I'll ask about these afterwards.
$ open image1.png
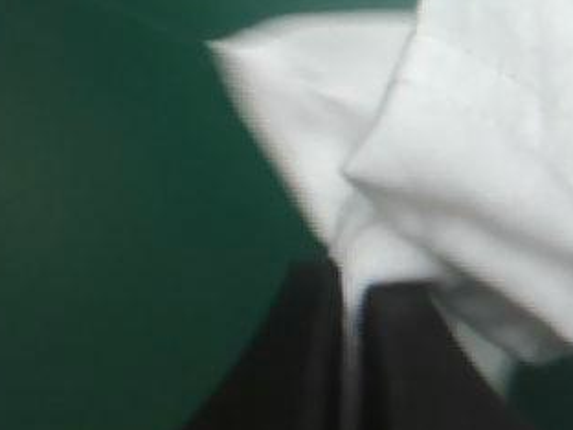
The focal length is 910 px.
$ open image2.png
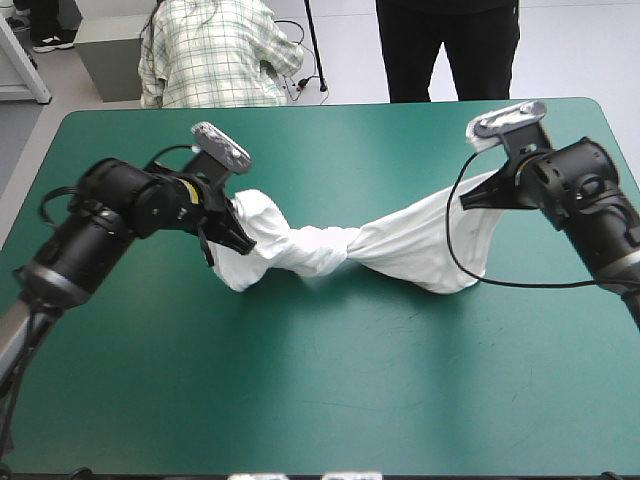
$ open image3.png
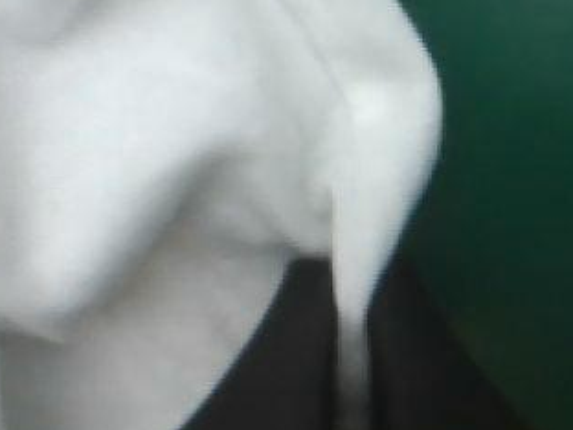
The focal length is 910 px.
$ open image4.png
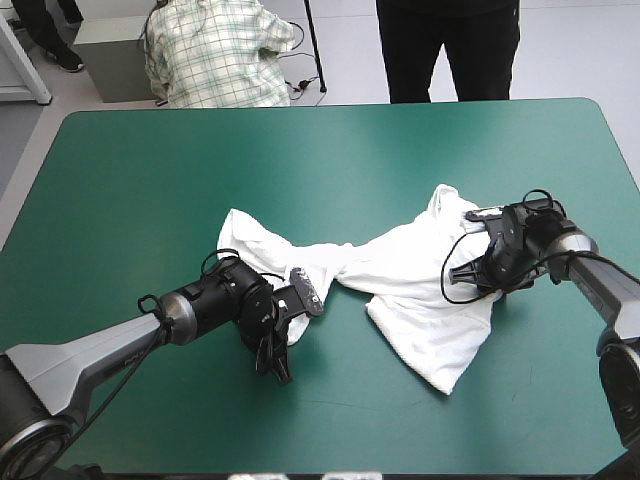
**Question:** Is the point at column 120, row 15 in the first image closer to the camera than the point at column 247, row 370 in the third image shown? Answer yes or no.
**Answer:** no

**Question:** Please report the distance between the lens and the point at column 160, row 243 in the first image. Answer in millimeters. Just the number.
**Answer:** 370

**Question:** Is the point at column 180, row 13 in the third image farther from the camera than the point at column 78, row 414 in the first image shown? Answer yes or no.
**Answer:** no

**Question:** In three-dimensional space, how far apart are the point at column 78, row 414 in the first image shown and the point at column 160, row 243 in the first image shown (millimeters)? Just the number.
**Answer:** 74

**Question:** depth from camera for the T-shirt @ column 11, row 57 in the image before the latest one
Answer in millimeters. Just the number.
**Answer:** 102

